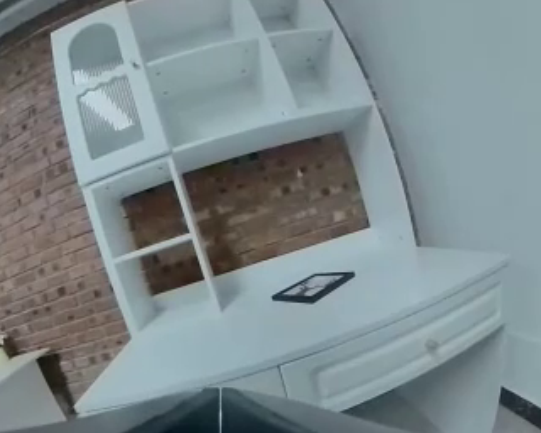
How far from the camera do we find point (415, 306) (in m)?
0.449

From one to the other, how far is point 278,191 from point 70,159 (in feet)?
3.082

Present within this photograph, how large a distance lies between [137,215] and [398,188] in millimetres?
1002

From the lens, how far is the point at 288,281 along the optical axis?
885 mm

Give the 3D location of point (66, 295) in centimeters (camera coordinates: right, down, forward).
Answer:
(-89.9, 32.1, 87.2)

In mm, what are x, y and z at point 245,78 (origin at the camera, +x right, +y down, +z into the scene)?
(-87, -580, 1039)

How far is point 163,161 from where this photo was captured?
72.3 centimetres

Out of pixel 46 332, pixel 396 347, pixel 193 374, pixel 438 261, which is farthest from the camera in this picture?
pixel 46 332

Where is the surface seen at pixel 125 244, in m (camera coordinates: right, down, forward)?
(-0.512, 0.086, 0.813)

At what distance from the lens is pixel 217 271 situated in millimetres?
1029

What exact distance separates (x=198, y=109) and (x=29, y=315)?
1.225 meters

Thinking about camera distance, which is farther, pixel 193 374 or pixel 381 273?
pixel 381 273

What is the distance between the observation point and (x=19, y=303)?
31.64 inches

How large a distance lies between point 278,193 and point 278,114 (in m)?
0.334

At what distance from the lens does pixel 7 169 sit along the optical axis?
854 millimetres

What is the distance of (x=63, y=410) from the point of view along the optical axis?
30.59 inches

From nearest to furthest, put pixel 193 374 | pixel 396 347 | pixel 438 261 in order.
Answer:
pixel 193 374 → pixel 396 347 → pixel 438 261

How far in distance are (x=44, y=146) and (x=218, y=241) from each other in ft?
3.084

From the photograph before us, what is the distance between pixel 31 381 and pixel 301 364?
1.117m

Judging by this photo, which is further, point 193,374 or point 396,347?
point 396,347

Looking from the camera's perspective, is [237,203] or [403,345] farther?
[237,203]

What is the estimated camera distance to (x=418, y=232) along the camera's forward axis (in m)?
0.874

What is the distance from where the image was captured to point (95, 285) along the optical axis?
0.910 meters
